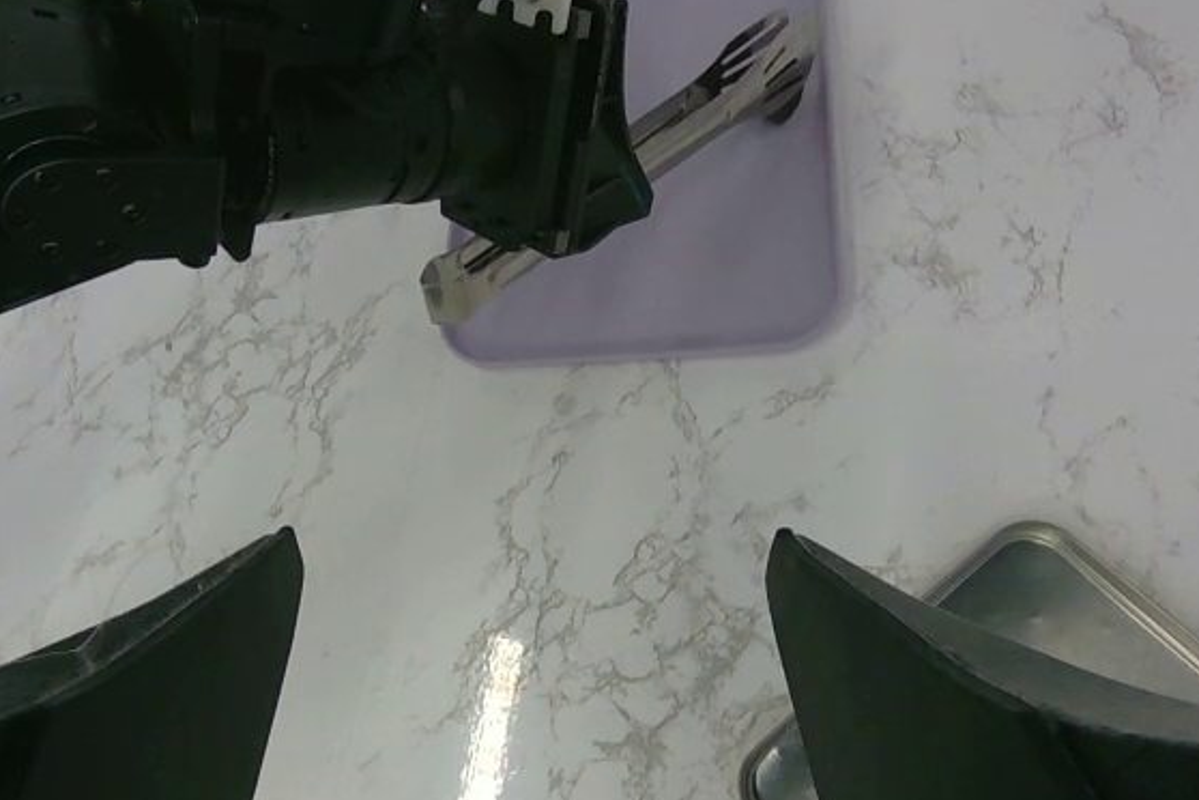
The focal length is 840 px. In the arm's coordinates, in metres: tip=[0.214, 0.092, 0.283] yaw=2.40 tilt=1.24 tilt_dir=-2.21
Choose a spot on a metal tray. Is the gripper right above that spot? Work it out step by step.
Metal tray: at (1038, 588)
Where the gripper would land: (707, 676)
Offset right in the image ≈ 0.146 m
Offset up in the image ≈ 0.031 m
Image right, in the arm's axes = (cos(yaw), sin(yaw)) = (cos(2.40), sin(2.40)) = (-0.737, 0.675)
Image up, in the arm's axes = (-sin(yaw), cos(yaw)) = (-0.675, -0.737)
Move = offset right * image right + offset up * image up = 0.146 * (-0.737, 0.675) + 0.031 * (-0.675, -0.737) = (-0.129, 0.076) m
New position = tip + move = (0.214, 0.092) + (-0.129, 0.076) = (0.085, 0.168) m
Distance to move = sqrt((-0.129)^2 + 0.076^2) = 0.150 m
Lined up (within 0.02 m)? 0.150 >= 0.02, so no
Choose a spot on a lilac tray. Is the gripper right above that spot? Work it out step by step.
Lilac tray: at (731, 274)
Where the gripper would land: (707, 676)
Offset right in the image ≈ 0.030 m
Offset up in the image ≈ 0.208 m
Image right, in the arm's axes = (cos(yaw), sin(yaw)) = (cos(2.40), sin(2.40)) = (-0.737, 0.675)
Image up, in the arm's axes = (-sin(yaw), cos(yaw)) = (-0.675, -0.737)
Move = offset right * image right + offset up * image up = 0.030 * (-0.737, 0.675) + 0.208 * (-0.675, -0.737) = (-0.163, -0.133) m
New position = tip + move = (0.214, 0.092) + (-0.163, -0.133) = (0.051, -0.041) m
Distance to move = sqrt((-0.163)^2 + (-0.133)^2) = 0.210 m
Lined up (within 0.02 m)? 0.210 >= 0.02, so no
